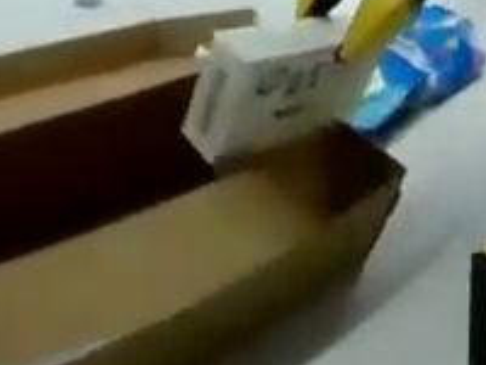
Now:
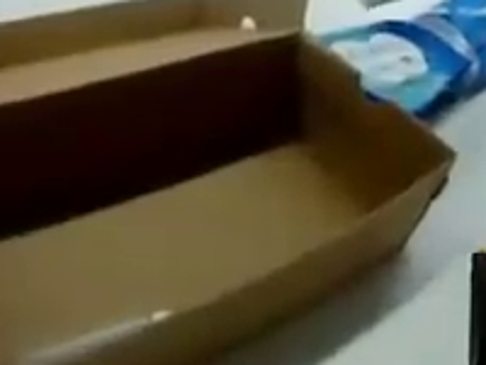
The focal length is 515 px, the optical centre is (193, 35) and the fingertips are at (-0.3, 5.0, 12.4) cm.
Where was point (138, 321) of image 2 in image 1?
[103, 342]
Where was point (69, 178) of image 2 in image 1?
[31, 211]
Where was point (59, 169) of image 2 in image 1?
[21, 202]
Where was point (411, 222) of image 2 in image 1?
[368, 240]
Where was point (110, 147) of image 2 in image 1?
[69, 178]
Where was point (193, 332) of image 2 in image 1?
[160, 348]
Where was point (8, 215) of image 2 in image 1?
out of view
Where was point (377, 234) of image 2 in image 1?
[328, 252]
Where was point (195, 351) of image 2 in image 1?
out of view
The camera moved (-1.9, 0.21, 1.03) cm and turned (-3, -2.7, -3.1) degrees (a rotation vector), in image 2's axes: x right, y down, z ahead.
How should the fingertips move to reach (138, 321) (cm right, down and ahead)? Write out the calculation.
In image 1: (103, 342)
Lens distortion: too large to triangulate
Depth by eye ≈ 25.6 cm
Right of the camera ≈ -3.1 cm
Down from the camera ≈ 16.1 cm
Offset = (right, down, depth) - fingertips = (-3.1, 16.1, 25.6) - (-0.3, 5.0, 12.4) = (-2.8, 11.1, 13.2) cm
If I closed now, would that point be between the fingertips? no
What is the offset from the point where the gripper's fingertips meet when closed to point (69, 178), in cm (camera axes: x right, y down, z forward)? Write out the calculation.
In image 1: (31, 211)
Lens distortion: too large to triangulate
Depth by eye ≈ 32.0 cm
Right of the camera ≈ -8.1 cm
Down from the camera ≈ 9.4 cm
Offset = (right, down, depth) - fingertips = (-8.1, 9.4, 32.0) - (-0.3, 5.0, 12.4) = (-7.8, 4.4, 19.6) cm
If I closed now, would that point be between the fingertips? no
